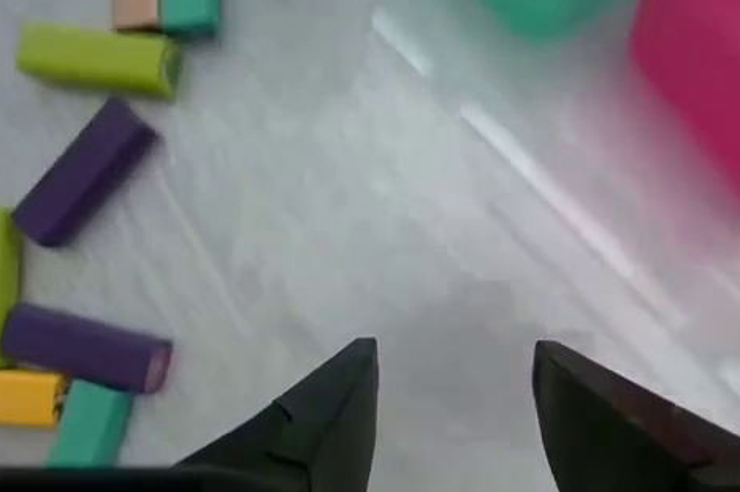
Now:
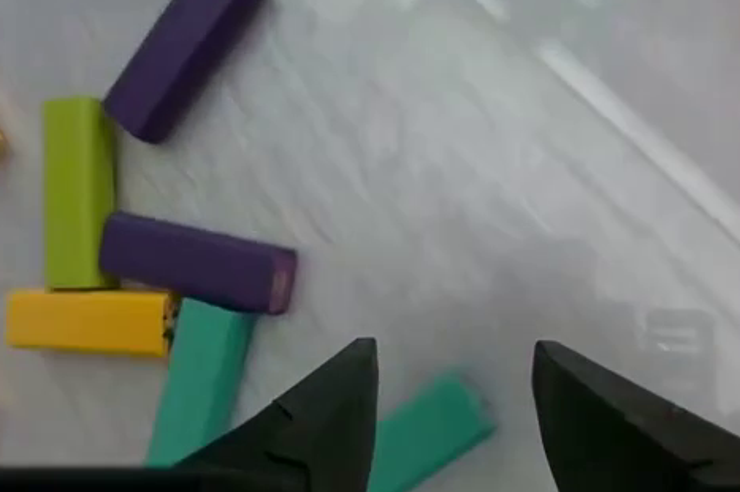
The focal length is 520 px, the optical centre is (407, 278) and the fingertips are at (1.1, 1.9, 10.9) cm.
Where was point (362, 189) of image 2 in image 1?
[226, 293]
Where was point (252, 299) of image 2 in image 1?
[131, 380]
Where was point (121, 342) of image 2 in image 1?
[14, 414]
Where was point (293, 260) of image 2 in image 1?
[169, 349]
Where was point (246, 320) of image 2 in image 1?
[126, 397]
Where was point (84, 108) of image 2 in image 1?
out of view
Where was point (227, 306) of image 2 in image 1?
[109, 385]
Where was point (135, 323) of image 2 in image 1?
[28, 398]
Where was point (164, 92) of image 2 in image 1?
[66, 212]
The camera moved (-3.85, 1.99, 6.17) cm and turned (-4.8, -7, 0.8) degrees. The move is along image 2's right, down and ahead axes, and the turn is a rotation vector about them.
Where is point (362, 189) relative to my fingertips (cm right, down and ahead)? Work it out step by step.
Same point in image 1: (226, 293)
Lens distortion: small
Without the rotation = (226, 293) rotated by (4.8, 7, -0.8) degrees = (294, 252)
Shift in x = 294 - 362 = -68 px
Pixels from centre = 294 - 407 = -113 px
Depth = (focal length · move right - pixels from centre · move ahead) / shift = (520 · (-3.85) - (-113) · 6.17) / (-68) = (-2002 - (-697.21)) / (-68) = -1304.79 / (-68) = 19.2 cm
Right of the camera = (x - centre x) · depth / focal length = (362 - 407) · 19.2 / 520 = -1.7 cm
Down from the camera = (y - centre y) · depth / focal length = (189 - 278) · 19.2 / 520 = -3.3 cm
Offset = (right, down, depth) - fingertips = (-1.7, -3.3, 19.2) - (1.1, 1.9, 10.9) = (-2.8, -5.2, 8.3) cm
If I closed now, would that point be between the fingertips? no
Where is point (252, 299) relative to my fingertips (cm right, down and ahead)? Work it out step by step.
Same point in image 1: (131, 380)
Lens distortion: too large to triangulate
Depth by eye ≈ 18.4 cm
Right of the camera = (x - centre x) · depth / focal length = (252 - 407) · 18.4 / 520 = -5.5 cm
Down from the camera = (y - centre y) · depth / focal length = (299 - 278) · 18.4 / 520 = 0.7 cm
Offset = (right, down, depth) - fingertips = (-5.5, 0.7, 18.4) - (1.1, 1.9, 10.9) = (-6.6, -1.2, 7.5) cm
If I closed now, would that point be between the fingertips? no
